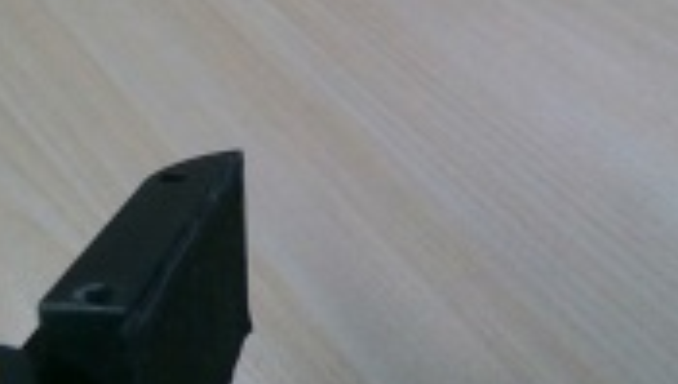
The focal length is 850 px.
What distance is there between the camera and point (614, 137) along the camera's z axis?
0.525 ft

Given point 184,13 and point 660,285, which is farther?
point 184,13

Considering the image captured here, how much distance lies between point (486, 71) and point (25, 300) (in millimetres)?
103

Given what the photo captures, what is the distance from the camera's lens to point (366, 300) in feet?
0.499

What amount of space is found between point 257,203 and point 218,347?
79 mm

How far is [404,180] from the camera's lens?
16.5cm

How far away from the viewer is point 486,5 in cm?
18.7

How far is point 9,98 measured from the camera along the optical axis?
202mm

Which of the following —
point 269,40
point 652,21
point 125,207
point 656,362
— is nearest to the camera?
point 125,207

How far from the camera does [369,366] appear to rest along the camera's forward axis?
145 millimetres

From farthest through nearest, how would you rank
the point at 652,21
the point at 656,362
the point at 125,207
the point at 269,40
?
the point at 269,40, the point at 652,21, the point at 656,362, the point at 125,207

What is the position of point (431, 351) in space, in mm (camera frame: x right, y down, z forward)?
(16, 27, 143)

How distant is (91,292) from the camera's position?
0.073m

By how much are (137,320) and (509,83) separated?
12.0 cm

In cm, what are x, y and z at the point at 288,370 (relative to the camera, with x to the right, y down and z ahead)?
(-0.8, 3.0, 14.8)

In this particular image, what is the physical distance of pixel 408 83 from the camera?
0.179 m

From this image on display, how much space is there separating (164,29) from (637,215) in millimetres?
119

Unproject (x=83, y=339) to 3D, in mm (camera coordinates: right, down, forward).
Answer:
(-20, 12, 70)

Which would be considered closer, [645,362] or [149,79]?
[645,362]

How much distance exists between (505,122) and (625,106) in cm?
2.4

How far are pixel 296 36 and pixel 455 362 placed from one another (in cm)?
8.8

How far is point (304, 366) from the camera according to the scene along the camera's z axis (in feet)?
0.483

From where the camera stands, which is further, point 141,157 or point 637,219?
point 141,157
